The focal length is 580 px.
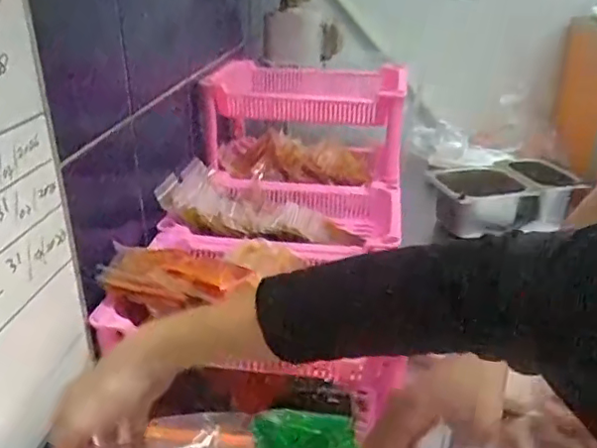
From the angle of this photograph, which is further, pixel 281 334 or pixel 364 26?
pixel 364 26

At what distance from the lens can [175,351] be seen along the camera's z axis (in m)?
0.401

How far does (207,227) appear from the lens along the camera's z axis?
72.4 cm

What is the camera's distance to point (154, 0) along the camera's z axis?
1.238m

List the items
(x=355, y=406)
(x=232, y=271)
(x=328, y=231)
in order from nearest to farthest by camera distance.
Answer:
(x=232, y=271) → (x=355, y=406) → (x=328, y=231)

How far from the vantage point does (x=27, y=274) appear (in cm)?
44.3

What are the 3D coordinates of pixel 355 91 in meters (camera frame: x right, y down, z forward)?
(0.095, -0.222, 0.978)

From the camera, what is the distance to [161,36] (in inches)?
52.27

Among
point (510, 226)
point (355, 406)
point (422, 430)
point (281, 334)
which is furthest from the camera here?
point (510, 226)

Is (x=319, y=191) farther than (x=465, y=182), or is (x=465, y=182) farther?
(x=465, y=182)

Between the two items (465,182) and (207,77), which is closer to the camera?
(207,77)

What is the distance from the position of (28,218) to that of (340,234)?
0.432 meters

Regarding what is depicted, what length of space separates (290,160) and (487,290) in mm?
663

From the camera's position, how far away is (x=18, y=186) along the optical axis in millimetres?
427

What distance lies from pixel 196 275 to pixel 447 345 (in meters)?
0.275

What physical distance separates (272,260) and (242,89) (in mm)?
481

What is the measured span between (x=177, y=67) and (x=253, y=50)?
257 millimetres

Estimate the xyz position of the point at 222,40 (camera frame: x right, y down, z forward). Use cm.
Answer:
(-16.4, -39.7, 126.2)

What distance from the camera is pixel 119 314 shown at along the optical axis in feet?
1.858

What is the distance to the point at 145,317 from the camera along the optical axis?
0.559 meters

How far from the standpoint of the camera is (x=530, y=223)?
1.148m

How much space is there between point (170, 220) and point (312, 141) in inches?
15.92

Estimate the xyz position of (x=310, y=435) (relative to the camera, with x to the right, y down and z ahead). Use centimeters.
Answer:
(1.0, 16.7, 46.1)
